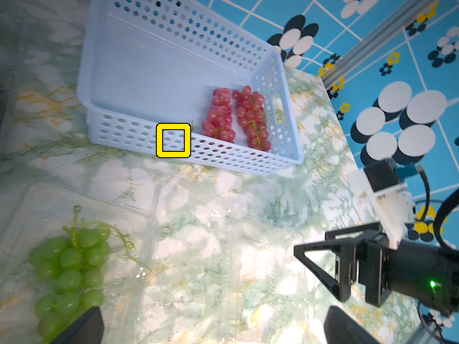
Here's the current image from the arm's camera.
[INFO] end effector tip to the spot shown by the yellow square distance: 23.9 cm
